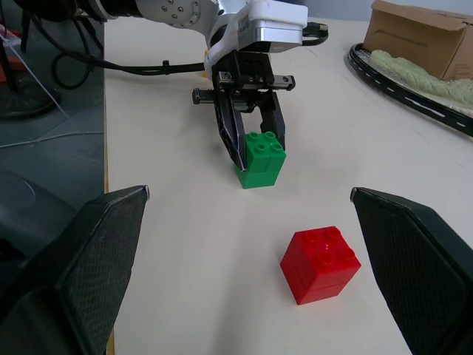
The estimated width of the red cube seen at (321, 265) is 4 centimetres.
